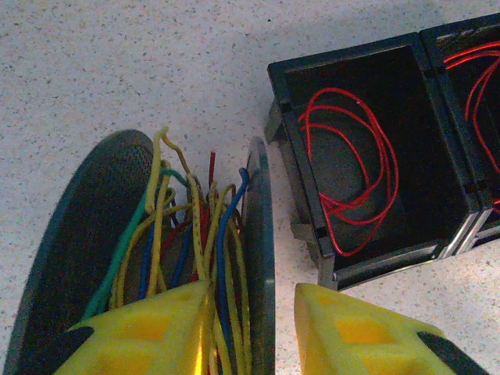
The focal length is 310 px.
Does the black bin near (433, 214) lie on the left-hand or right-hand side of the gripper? right
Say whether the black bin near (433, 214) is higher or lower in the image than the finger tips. higher
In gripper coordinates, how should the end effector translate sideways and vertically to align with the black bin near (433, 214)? right: 5.8 inches / down: 2.4 inches
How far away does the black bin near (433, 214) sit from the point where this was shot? 9.9 inches
